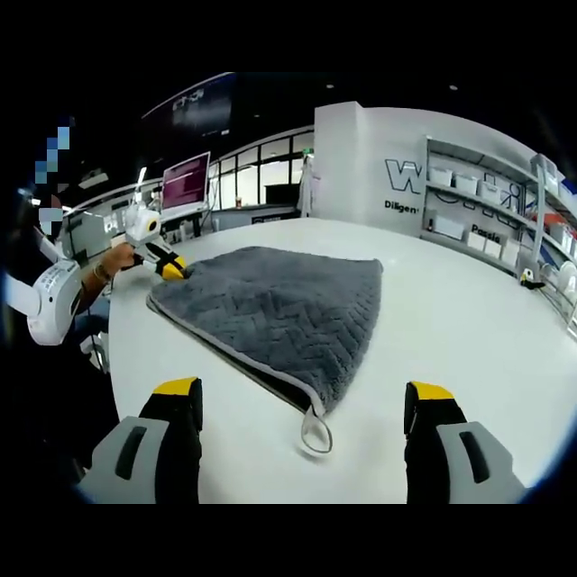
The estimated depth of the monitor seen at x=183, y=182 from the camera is sixty-three centimetres.
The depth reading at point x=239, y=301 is twenty-five centimetres.
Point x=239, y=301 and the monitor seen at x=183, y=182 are seventy-eight centimetres apart.
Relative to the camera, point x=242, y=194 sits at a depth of four hundred fifty-nine centimetres.
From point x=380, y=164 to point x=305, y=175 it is one hundred eleven centimetres.
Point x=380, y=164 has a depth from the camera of two hundred three centimetres.
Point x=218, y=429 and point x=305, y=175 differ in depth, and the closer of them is point x=218, y=429.
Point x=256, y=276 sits thirty-two centimetres from the camera.
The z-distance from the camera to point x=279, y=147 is three hundred thirty-four centimetres.
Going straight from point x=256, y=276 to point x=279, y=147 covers four hundred fifty-four centimetres.
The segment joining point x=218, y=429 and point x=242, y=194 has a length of five hundred fifty-five centimetres.
